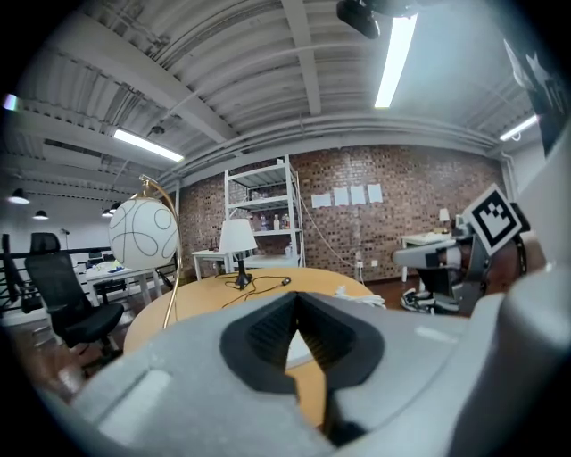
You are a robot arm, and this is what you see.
The depth of pixel [173, 296] is 0.21 m.
Pixel [292, 143] sits 2.03 m from the camera.
The distance from the camera to pixel [222, 218] is 2.33 m.
The distance from the camera to pixel [317, 221] is 1.96 m.
Along the camera's viewing axis, pixel [378, 122] is 1.38 m out.
The distance from the camera to pixel [380, 246] comes out to 1.75 m.
